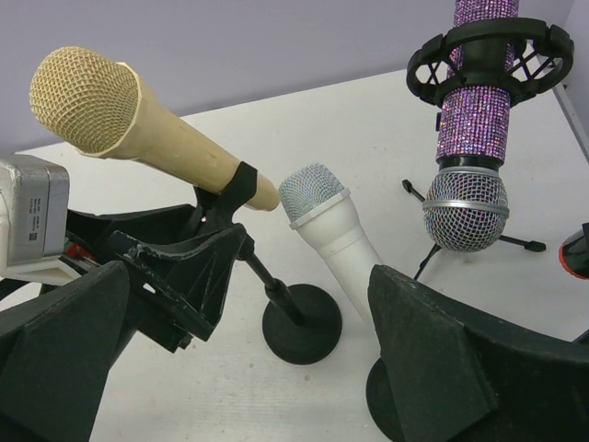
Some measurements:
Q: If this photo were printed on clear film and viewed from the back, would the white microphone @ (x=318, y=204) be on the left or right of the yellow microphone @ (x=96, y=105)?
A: Left
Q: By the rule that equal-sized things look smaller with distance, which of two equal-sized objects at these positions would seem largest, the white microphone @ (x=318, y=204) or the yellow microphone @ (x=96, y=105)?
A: The yellow microphone
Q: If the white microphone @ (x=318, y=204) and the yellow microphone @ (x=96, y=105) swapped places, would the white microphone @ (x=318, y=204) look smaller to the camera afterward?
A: No
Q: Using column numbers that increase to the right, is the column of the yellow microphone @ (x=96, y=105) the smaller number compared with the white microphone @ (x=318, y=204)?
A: Yes
